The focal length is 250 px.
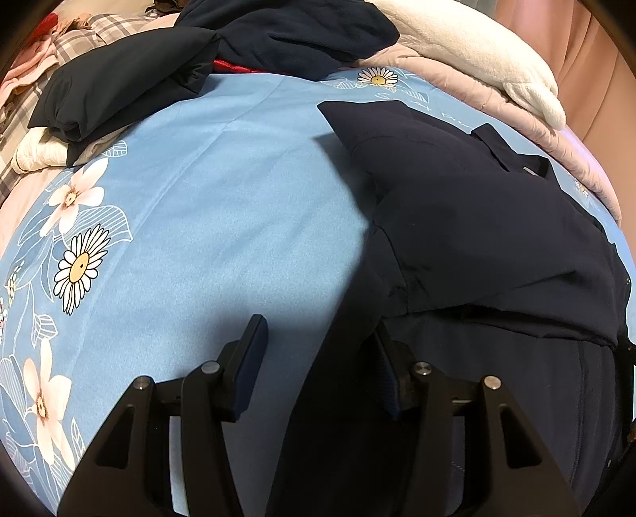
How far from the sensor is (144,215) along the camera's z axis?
14.2 centimetres

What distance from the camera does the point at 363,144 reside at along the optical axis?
141 mm

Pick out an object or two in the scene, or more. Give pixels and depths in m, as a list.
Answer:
- navy jacket (477, 207): 0.098 m
- light blue flowered bed sheet (218, 199): 0.154 m

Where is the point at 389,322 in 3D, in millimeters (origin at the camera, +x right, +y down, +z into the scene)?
(36, 32, 118)

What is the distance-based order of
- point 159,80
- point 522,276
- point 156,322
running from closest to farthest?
1. point 522,276
2. point 156,322
3. point 159,80

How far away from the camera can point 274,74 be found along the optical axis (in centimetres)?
29.5

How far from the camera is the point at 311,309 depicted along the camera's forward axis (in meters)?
0.122

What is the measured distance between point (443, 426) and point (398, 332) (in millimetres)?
70

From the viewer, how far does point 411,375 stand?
0.070 metres

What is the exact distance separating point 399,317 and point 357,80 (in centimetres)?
39.5

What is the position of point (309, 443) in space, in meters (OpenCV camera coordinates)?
(-0.004, 0.079, 0.084)

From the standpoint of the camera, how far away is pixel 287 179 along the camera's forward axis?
171 mm

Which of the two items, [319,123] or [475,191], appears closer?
[475,191]

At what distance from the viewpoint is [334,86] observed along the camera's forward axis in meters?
0.297

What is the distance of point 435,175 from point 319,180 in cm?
8.6

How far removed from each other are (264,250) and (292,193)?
0.164 ft

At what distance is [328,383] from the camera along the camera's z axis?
98 millimetres

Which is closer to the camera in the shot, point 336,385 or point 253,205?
point 336,385
